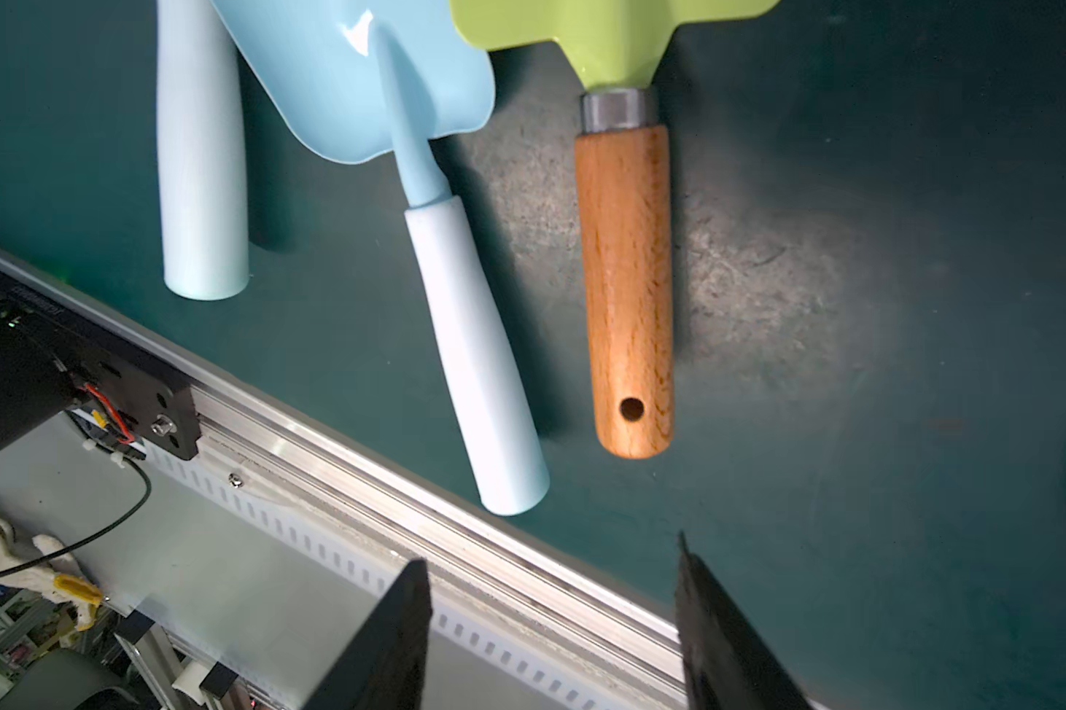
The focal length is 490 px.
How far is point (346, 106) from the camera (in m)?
0.139
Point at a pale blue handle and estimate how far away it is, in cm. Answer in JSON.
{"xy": [478, 359], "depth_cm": 15.3}
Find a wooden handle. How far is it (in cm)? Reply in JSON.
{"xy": [626, 283], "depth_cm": 11.9}
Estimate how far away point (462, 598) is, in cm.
27.7
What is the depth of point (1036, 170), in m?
0.103
